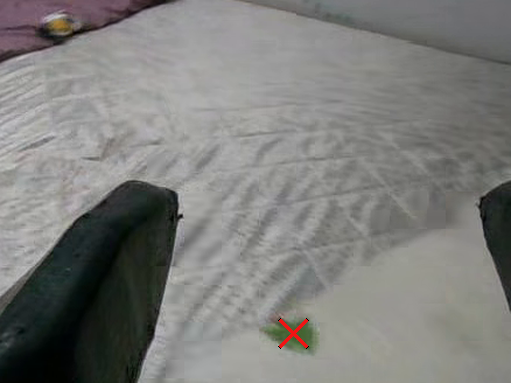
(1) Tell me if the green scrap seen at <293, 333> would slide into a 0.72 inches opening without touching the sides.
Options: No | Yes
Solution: No
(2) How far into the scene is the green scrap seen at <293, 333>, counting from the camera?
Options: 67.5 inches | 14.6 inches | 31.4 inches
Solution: 14.6 inches
